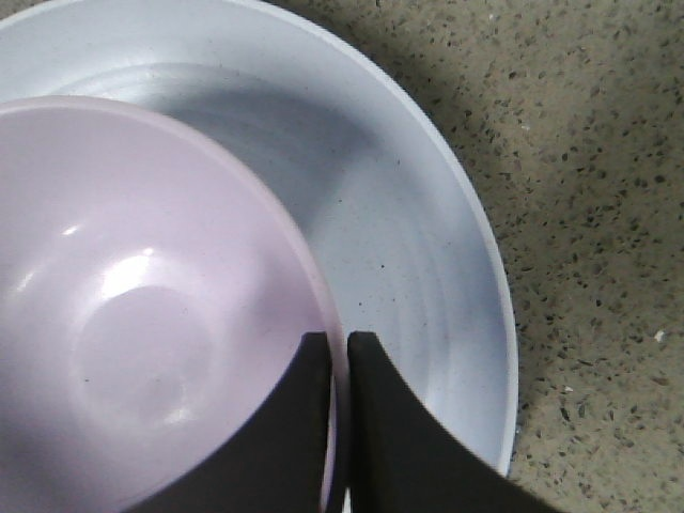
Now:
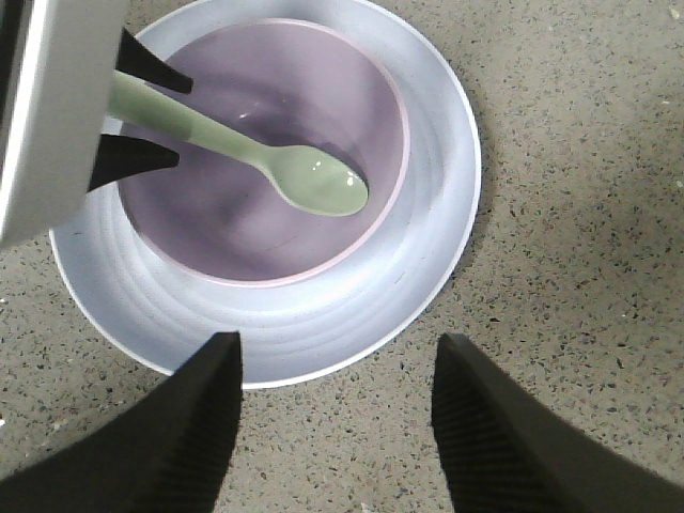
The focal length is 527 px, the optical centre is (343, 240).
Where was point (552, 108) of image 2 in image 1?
[649, 225]
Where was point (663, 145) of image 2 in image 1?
out of view
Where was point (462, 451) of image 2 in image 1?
on the gripper
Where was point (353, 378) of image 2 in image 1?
out of view
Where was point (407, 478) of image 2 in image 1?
out of view
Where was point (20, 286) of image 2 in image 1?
out of view
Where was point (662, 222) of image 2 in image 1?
out of view
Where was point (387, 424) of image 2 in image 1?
out of view
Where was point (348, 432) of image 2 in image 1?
out of view
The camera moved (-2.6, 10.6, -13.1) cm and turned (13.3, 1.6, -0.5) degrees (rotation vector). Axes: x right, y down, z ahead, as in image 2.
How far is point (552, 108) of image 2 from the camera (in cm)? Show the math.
In image 1: (649, 225)
Lens distortion: small
Without the rotation = (649, 225) rotated by (-13.3, -1.6, 0.5) degrees = (635, 351)
Parallax in y = 351 − 108 = 243 px
Pixels from centre = 351 − 240 = 111 px
Depth = (focal length × move down − pixels from centre × move ahead) / parallax = (527 × 10.6 − 111 × (-13.1)) / 243 = (5586.2 − (-1454.1)) / 243 = 7040.3 / 243 = 29.0 cm
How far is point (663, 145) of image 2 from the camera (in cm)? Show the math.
In image 1: out of view, so can't triangulate
Estimated depth ≈ 27.6 cm
